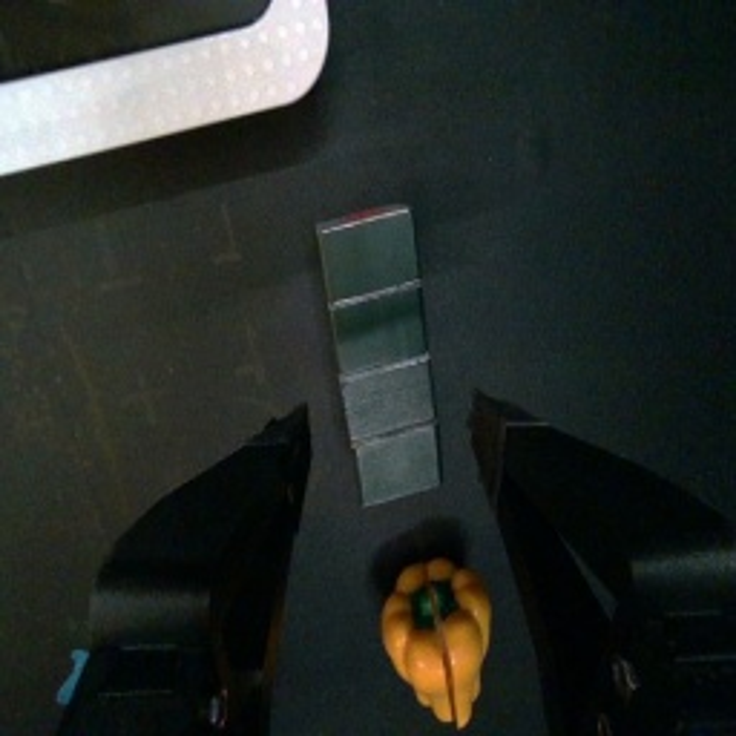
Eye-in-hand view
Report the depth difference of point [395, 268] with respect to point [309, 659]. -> That's about -74 mm.
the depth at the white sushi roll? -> I'd need a view that shows the white sushi roll, and this one doesn't.
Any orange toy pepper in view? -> Yes.
